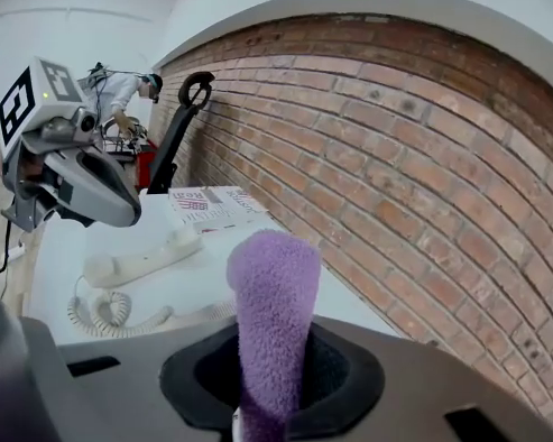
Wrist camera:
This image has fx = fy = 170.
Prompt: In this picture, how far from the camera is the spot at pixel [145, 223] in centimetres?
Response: 33.5

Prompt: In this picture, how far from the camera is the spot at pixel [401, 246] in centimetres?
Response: 33.6

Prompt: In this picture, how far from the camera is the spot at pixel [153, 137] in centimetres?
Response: 179.9

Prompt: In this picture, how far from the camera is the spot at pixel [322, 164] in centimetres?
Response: 44.6

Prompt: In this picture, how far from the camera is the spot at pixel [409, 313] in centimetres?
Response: 32.0

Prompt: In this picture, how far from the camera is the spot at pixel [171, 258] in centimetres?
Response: 26.9

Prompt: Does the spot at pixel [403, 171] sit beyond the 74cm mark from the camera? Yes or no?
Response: No

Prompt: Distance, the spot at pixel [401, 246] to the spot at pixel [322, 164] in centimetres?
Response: 28.7

